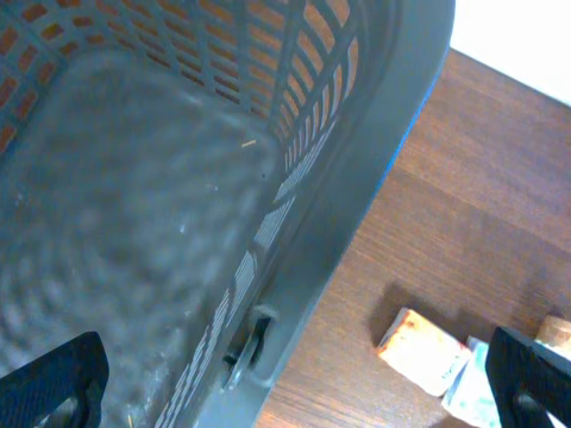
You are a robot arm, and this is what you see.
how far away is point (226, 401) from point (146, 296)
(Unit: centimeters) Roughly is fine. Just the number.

25

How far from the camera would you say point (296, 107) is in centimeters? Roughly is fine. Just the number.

28

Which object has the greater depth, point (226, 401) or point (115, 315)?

point (115, 315)

